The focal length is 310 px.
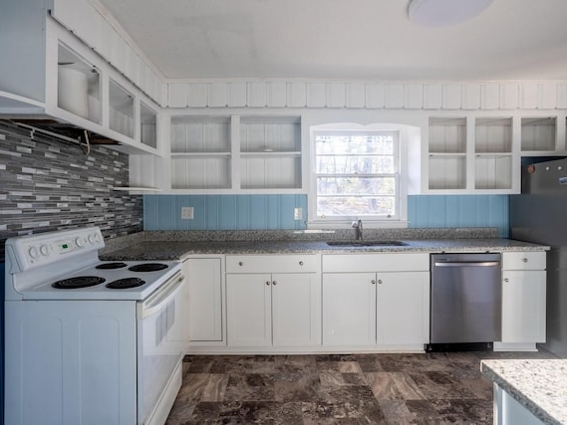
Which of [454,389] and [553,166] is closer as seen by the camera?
[454,389]

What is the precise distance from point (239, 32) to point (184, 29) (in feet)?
1.19

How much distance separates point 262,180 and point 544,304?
8.98ft

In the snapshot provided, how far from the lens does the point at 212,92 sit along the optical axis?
113 inches

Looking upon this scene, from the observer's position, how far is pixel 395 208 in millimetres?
3240

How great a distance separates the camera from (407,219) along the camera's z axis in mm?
3178

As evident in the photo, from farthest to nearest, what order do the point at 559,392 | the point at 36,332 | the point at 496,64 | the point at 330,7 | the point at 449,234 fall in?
1. the point at 449,234
2. the point at 496,64
3. the point at 330,7
4. the point at 36,332
5. the point at 559,392

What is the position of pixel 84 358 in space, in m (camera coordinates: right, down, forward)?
(-0.93, 0.69, 1.45)

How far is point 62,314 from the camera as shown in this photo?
4.81 ft

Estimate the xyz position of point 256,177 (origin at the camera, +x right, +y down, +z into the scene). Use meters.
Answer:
(-0.27, -0.36, 3.17)

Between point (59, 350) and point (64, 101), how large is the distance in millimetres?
1240

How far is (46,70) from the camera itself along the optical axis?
4.65 feet

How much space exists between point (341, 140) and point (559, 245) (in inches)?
81.4

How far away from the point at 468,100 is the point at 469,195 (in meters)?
0.94

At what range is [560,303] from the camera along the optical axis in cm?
257

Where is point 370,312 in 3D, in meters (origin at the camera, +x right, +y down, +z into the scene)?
(0.73, 0.84, 2.62)

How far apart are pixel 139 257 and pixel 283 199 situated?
1422mm

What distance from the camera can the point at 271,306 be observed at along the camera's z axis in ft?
8.55

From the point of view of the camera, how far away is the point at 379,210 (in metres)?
3.24

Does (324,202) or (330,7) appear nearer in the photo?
(330,7)

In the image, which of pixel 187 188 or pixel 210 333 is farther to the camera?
pixel 187 188

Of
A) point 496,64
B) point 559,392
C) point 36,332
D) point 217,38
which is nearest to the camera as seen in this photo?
point 559,392

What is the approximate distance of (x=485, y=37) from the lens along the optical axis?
2.18 meters
